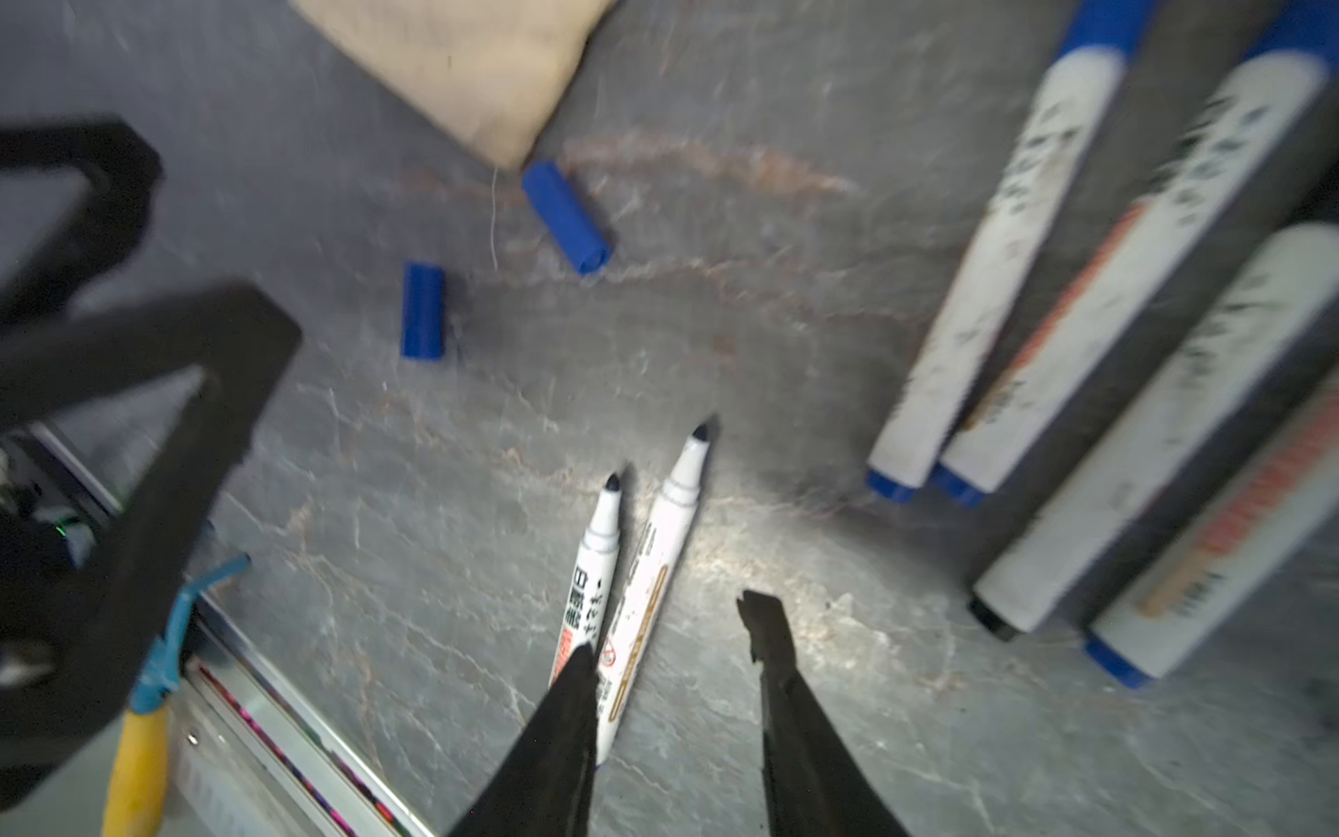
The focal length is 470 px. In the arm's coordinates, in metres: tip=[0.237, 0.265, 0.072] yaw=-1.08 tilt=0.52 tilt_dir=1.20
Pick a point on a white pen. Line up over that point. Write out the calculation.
White pen: at (676, 501)
Spot straight below the gripper: (738, 554)
Offset right in the image ≈ -0.017 m
Offset up in the image ≈ 0.018 m
Image right, in the arm's axes = (cos(yaw), sin(yaw)) = (cos(-1.08), sin(-1.08)) = (0.471, -0.882)
Image up, in the arm's axes = (-sin(yaw), cos(yaw)) = (0.882, 0.471)
Move = offset right · image right + offset up · image up = -0.017 · (0.471, -0.882) + 0.018 · (0.882, 0.471) = (0.008, 0.023) m
Goal = tip + move = (0.237, 0.265) + (0.008, 0.023) = (0.245, 0.288) m
Length of the move = √(0.008² + 0.023²) = 0.024 m
Already lined up (within 0.02 m)? 0.024 ≥ 0.02, so no
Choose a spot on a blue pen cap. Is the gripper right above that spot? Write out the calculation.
Blue pen cap: at (1123, 27)
Spot straight below the gripper: (738, 554)
Offset right in the image ≈ 0.086 m
Offset up in the image ≈ 0.124 m
Image right, in the arm's axes = (cos(yaw), sin(yaw)) = (cos(-1.08), sin(-1.08)) = (0.471, -0.882)
Image up, in the arm's axes = (-sin(yaw), cos(yaw)) = (0.882, 0.471)
Move = offset right · image right + offset up · image up = 0.086 · (0.471, -0.882) + 0.124 · (0.882, 0.471) = (0.150, -0.017) m
Goal = tip + move = (0.237, 0.265) + (0.150, -0.017) = (0.387, 0.248) m
Length of the move = √(0.150² + (-0.017)²) = 0.151 m
Lined up (within 0.02 m)? 0.151 ≥ 0.02, so no
